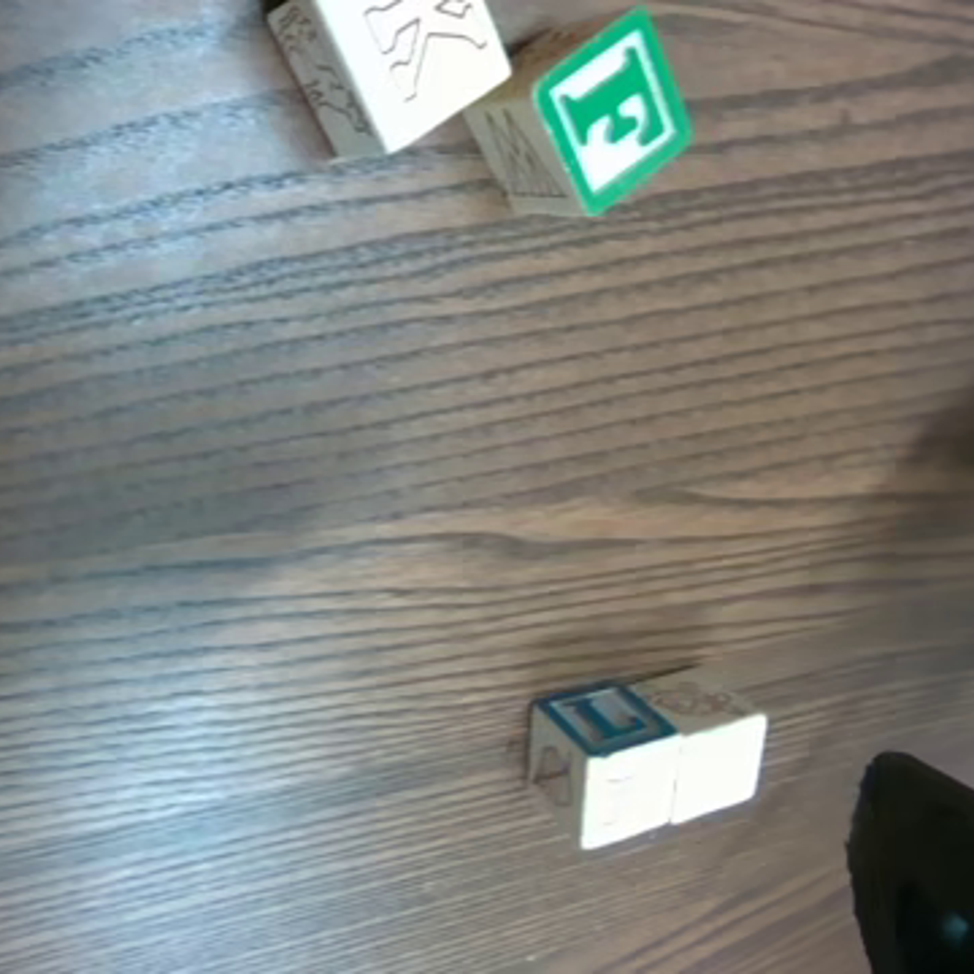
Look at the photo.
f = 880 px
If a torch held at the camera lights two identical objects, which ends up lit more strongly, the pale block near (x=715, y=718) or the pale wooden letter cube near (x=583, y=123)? the pale wooden letter cube
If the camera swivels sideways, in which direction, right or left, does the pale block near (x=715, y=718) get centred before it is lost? right
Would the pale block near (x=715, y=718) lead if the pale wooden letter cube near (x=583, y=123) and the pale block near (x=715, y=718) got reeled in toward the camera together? no
